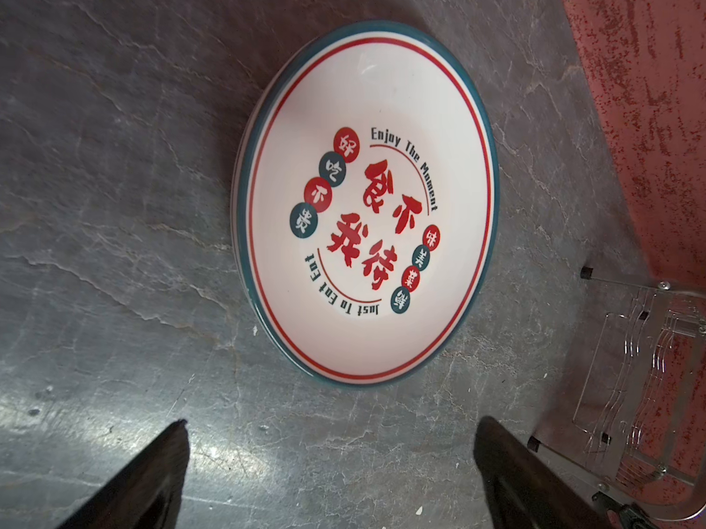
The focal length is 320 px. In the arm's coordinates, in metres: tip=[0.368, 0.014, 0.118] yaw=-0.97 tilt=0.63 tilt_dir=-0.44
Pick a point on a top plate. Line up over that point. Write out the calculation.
Top plate: at (365, 180)
Spot straight below the gripper: (234, 322)
Gap right in the image ≈ 0.080 m
Gap up in the image ≈ 0.077 m
Image right, in the arm's axes = (cos(yaw), sin(yaw)) = (cos(-0.97), sin(-0.97)) = (0.565, -0.825)
Image up, in the arm's axes = (-sin(yaw), cos(yaw)) = (0.825, 0.565)
Move = gap right · image right + gap up · image up = 0.080 · (0.565, -0.825) + 0.077 · (0.825, 0.565) = (0.109, -0.022) m
New position = tip + move = (0.368, 0.014) + (0.109, -0.022) = (0.477, -0.008) m
Length of the move = √(0.109² + (-0.022)²) = 0.111 m
Already lined up (within 0.02 m)? 0.111 ≥ 0.02, so no
